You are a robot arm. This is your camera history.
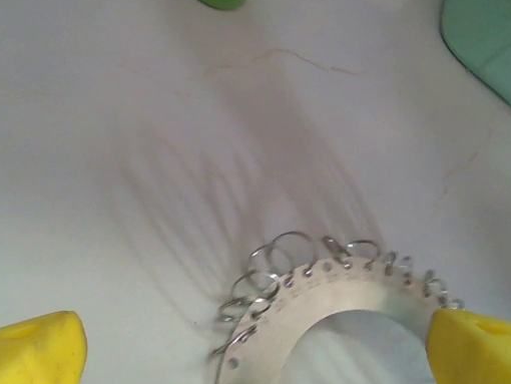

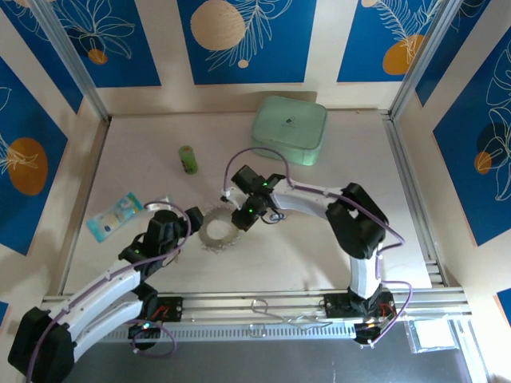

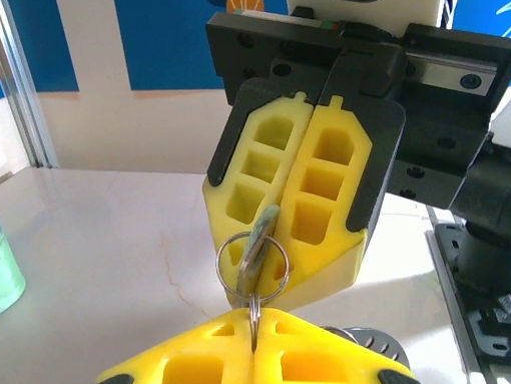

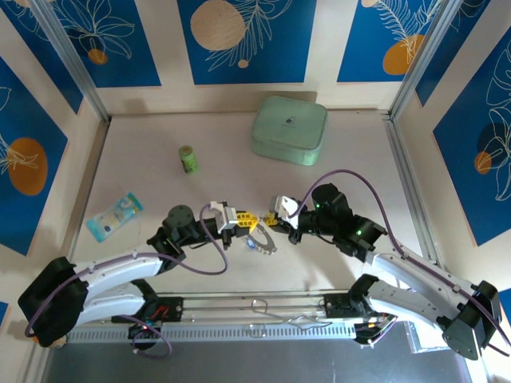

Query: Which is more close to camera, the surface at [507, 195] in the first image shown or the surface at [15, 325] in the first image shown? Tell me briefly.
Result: The surface at [15, 325] in the first image shown is closer.
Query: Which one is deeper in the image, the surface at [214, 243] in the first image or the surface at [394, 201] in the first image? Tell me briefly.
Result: The surface at [394, 201] in the first image, by depth.
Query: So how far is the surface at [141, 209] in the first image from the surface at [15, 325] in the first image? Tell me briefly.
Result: I get 101 mm.
